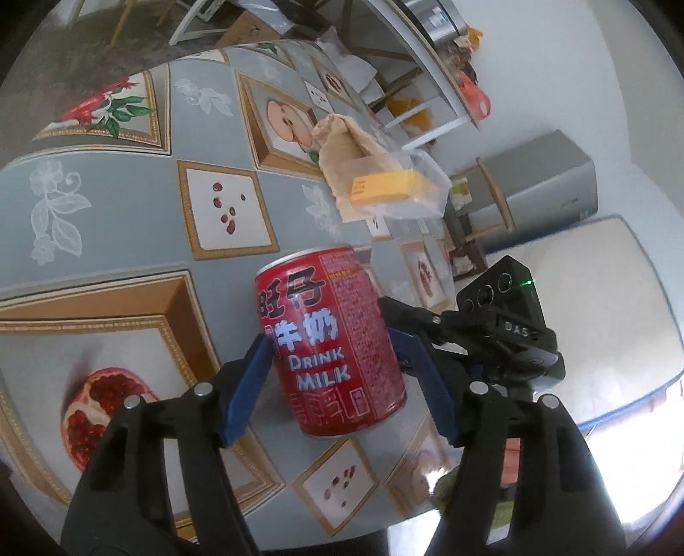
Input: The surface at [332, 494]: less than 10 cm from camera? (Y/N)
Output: N
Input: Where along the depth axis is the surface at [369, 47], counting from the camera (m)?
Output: About 1.33 m
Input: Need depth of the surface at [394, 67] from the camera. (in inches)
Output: About 64 in
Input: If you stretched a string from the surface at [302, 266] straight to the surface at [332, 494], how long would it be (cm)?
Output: About 16 cm
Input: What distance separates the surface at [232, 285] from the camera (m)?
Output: About 0.15 m
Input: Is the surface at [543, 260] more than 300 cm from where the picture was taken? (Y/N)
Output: N
